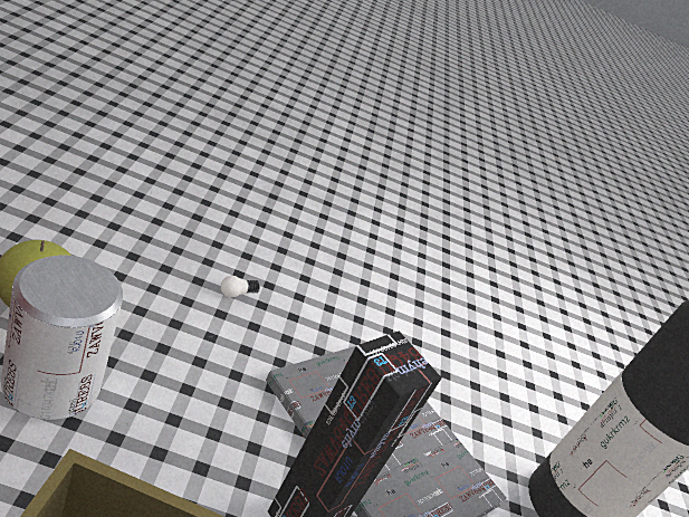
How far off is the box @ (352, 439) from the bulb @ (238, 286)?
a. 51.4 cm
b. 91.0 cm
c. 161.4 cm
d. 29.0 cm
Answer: d.
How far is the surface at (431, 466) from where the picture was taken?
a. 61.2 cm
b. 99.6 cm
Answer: a.
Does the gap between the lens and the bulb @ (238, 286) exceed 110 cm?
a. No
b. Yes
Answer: a.
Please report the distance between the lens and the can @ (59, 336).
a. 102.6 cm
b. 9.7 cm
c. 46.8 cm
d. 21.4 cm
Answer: c.
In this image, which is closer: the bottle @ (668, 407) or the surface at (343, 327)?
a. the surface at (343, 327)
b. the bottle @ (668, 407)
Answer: b.
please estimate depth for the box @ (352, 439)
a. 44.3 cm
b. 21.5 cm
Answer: a.
